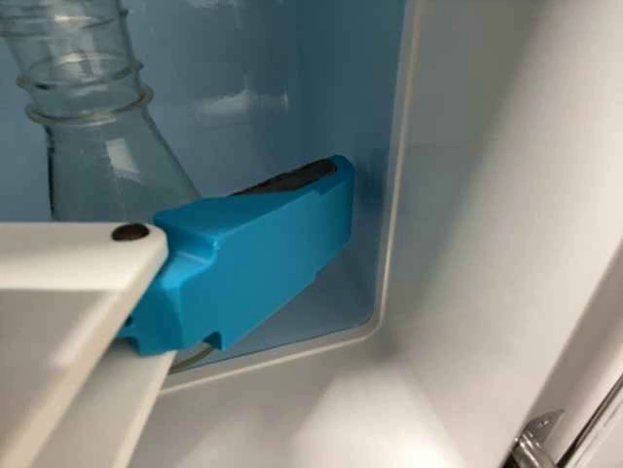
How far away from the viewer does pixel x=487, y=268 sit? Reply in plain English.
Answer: From the look of it, pixel x=487, y=268 is 117 mm from the camera.
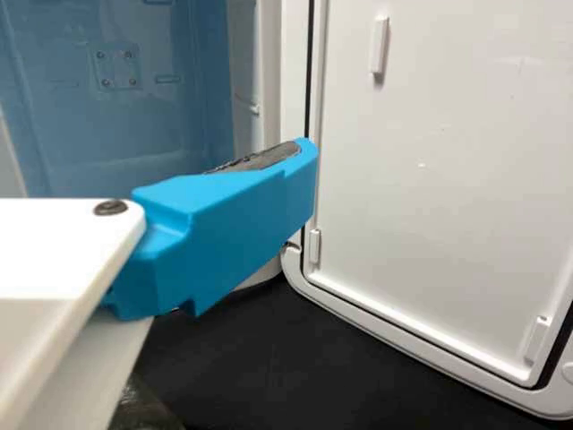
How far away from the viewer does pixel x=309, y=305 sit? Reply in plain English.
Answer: From the look of it, pixel x=309, y=305 is 398 mm from the camera.
